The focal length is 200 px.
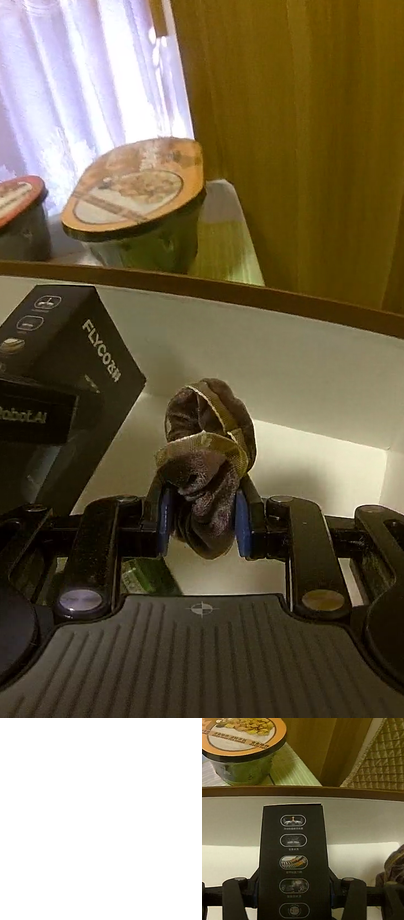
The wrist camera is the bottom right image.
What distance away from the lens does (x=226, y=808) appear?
0.577 ft

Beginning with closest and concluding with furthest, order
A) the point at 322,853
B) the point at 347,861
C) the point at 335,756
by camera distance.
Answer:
the point at 322,853, the point at 347,861, the point at 335,756

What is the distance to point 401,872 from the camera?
0.431 ft

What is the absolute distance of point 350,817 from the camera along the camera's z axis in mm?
207

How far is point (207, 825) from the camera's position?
0.200m

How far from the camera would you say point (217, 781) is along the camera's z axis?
304mm

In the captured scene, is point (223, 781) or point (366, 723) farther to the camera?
point (366, 723)

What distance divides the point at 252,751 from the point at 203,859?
0.497 ft

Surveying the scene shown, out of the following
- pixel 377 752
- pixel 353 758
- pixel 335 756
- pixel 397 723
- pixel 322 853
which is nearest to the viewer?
pixel 322 853

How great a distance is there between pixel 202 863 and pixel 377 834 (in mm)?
234

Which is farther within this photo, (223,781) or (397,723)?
(397,723)

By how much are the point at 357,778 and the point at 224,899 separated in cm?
74.9

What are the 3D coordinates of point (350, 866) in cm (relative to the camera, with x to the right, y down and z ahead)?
(6.5, 6.3, 25.7)

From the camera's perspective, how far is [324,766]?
2.525ft

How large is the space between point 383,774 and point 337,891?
2.100 ft

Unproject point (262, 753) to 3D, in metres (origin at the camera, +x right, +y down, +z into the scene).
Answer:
(-0.049, -0.080, 0.230)

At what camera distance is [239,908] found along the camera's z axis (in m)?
0.072

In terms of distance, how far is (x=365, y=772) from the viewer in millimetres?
714

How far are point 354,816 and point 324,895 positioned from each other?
0.123 meters

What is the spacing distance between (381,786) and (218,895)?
0.695 meters

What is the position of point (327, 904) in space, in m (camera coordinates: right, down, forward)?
(0.014, 0.046, 0.100)

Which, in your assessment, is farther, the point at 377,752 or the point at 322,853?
the point at 377,752

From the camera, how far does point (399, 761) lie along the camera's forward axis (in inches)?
22.81
